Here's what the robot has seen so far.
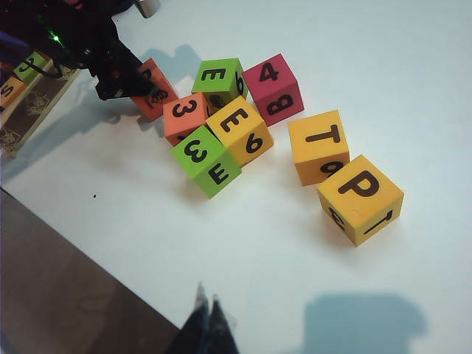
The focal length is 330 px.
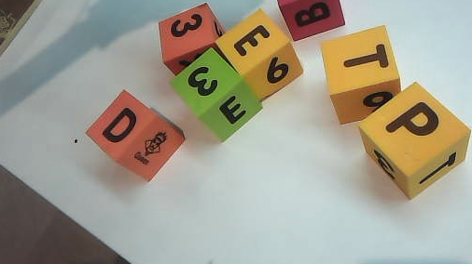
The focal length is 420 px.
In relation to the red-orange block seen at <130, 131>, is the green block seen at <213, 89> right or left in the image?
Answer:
Right
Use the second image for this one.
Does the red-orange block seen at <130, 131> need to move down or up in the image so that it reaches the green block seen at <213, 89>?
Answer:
Up
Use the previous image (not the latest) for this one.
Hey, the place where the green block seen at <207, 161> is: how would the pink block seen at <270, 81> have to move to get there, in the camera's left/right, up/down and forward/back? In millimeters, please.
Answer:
68 mm left, 90 mm down, 23 mm back
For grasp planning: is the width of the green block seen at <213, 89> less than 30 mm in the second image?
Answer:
No
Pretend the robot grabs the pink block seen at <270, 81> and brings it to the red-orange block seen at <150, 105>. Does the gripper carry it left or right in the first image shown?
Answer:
Left
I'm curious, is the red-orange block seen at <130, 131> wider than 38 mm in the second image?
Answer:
Yes
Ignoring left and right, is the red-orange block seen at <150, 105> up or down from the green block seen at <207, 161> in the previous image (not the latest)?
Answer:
Up
